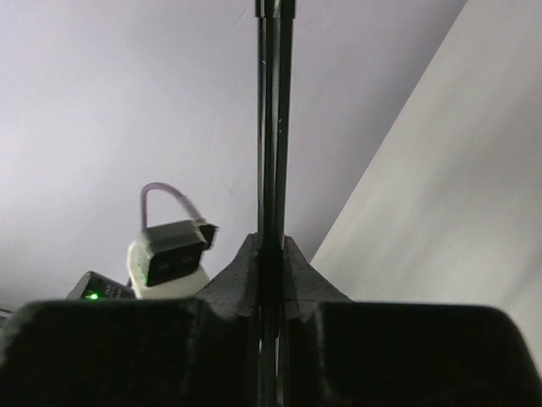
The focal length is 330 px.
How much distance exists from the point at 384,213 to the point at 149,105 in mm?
449

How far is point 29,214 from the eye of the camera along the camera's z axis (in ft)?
1.99

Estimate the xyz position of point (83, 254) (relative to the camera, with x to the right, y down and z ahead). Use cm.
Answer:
(-38.0, 9.7, 65.1)

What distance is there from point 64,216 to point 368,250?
1.834ft

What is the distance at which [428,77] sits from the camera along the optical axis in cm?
59.2

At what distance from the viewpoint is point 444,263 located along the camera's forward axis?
1.321ft

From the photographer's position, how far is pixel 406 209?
0.50 meters

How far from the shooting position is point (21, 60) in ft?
1.75

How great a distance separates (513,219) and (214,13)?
0.54 m

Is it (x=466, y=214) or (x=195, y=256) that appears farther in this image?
(x=466, y=214)

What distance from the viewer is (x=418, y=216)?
0.47m

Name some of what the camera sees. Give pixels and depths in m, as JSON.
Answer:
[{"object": "shaft", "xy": [273, 127], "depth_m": 0.105}]

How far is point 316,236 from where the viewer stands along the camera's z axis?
737 mm

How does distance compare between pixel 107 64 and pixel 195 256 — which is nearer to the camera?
pixel 195 256

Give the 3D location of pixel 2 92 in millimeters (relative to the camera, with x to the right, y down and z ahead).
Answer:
(-449, -186, 542)

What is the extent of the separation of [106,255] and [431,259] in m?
0.59

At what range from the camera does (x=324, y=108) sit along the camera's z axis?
65.3 centimetres

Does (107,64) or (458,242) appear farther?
(107,64)
